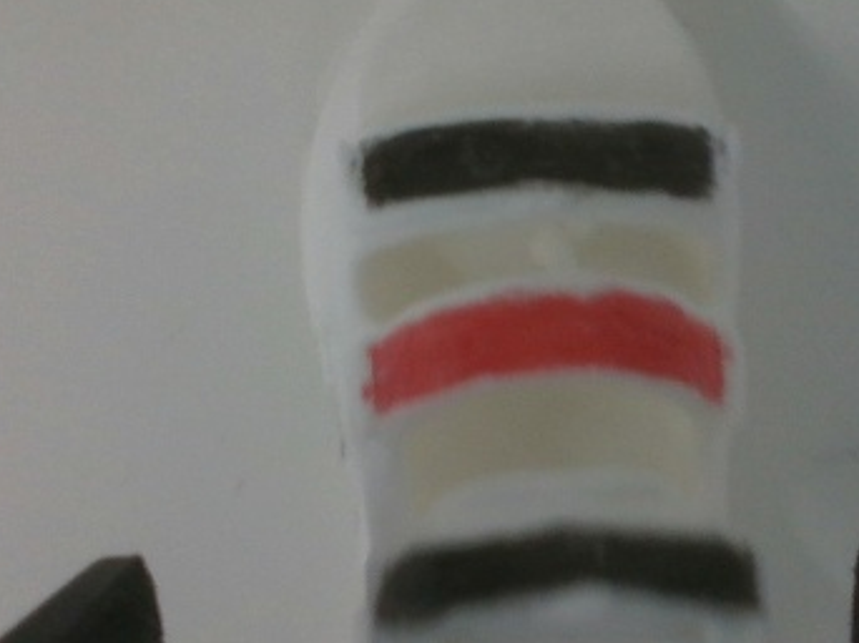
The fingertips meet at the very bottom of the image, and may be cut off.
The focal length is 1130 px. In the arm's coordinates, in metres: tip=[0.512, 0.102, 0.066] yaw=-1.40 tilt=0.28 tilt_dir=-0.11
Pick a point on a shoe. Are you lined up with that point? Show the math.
Shoe: pixel (541, 362)
Where the gripper would land: (524, 598)
Offset right in the picture ≈ 0.004 m
Offset up in the picture ≈ 0.025 m
Picture right, in the arm's axes = (cos(yaw), sin(yaw)) = (cos(-1.40), sin(-1.40)) = (0.170, -0.985)
Picture up, in the arm's axes = (-sin(yaw), cos(yaw)) = (0.985, 0.170)
Move = offset right × picture right + offset up × picture up = 0.004 × (0.170, -0.985) + 0.025 × (0.985, 0.170) = (0.025, 0.000) m
Target = tip + move = (0.512, 0.102) + (0.025, 0.000) = (0.537, 0.102) m
Distance to move = √(0.025² + 0.000²) = 0.025 m
Lined up (within 0.02 m)? 0.025 ≥ 0.02, so no
